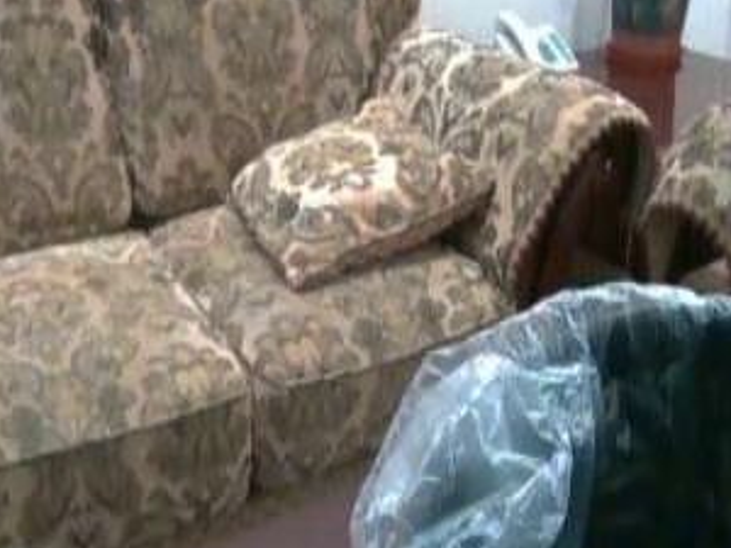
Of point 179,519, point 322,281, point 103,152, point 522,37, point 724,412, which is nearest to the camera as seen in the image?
point 724,412

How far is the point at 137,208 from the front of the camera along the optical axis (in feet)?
5.470

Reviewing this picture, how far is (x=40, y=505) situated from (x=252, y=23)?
36.52 inches

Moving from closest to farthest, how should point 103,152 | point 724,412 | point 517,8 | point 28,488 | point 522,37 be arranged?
point 724,412 < point 28,488 < point 103,152 < point 522,37 < point 517,8

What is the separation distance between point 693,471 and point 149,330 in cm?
109.9

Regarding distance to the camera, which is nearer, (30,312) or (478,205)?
(30,312)

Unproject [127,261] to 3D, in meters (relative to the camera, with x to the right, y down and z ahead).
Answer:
(-0.456, -0.017, 1.512)

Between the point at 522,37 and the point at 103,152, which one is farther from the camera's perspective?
the point at 522,37

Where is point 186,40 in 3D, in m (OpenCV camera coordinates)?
(-0.369, -0.356, 1.655)

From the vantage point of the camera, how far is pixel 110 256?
1520 mm

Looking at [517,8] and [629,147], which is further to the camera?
[517,8]

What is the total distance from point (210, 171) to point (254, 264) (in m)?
0.294

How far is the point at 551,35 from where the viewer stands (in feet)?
7.569

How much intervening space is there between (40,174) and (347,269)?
2.064ft

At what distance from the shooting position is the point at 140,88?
1.631 metres

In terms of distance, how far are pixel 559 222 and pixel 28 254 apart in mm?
1011

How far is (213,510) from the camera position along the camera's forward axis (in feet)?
3.982

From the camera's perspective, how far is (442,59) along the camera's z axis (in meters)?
1.772

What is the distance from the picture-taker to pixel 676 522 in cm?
30.0

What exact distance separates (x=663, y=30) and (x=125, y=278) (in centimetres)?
176.1

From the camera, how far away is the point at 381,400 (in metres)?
1.308

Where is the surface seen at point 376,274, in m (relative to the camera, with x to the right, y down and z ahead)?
(0.017, 0.001, 1.428)

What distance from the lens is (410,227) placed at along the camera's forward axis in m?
1.459
